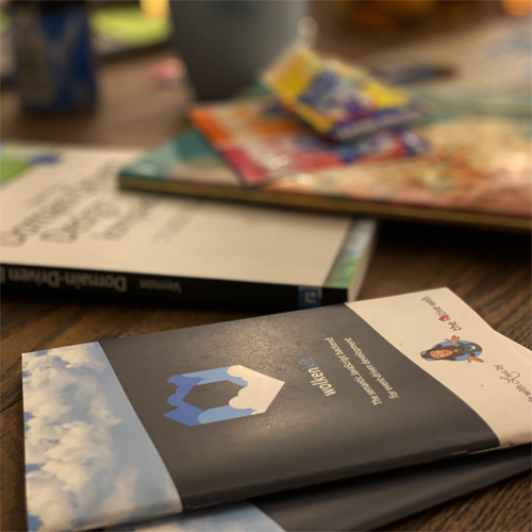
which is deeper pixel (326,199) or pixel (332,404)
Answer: Pixel (326,199)
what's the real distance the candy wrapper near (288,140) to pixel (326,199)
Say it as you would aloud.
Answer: Sixty-eight millimetres
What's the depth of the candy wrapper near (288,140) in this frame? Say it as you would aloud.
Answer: Four hundred eighty-two millimetres
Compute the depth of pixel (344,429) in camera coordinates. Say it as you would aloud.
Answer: Two hundred ninety-five millimetres
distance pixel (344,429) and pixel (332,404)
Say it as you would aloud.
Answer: Eleven millimetres
